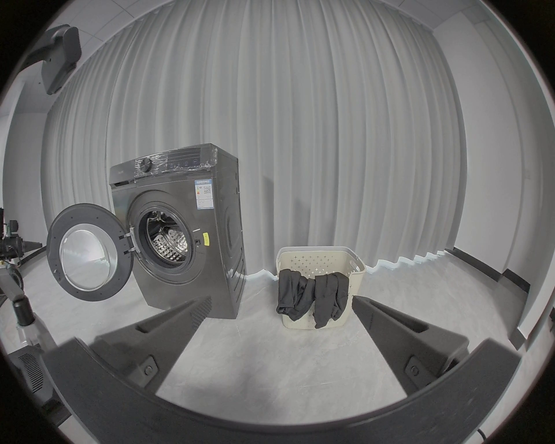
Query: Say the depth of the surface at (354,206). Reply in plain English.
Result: Along the camera's viewing axis, the surface at (354,206) is 97.1 centimetres out.
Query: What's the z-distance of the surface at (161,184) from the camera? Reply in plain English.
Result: In this image, the depth of the surface at (161,184) is roughly 49.6 centimetres.
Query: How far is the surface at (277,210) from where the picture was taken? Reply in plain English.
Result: The camera is separated from the surface at (277,210) by 95.7 centimetres.
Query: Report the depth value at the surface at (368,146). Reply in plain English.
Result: The estimated depth of the surface at (368,146) from the camera is 83.9 centimetres.
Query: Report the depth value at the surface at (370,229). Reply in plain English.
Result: From the viewpoint of this photo, the surface at (370,229) is 101.3 centimetres away.
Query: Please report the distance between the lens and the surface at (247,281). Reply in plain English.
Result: The z-distance from the camera to the surface at (247,281) is 105.3 centimetres.
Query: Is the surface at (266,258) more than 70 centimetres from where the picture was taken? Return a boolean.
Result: True
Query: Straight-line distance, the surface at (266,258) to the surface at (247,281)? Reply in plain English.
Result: The estimated distance from the surface at (247,281) to the surface at (266,258) is 22.4 centimetres.
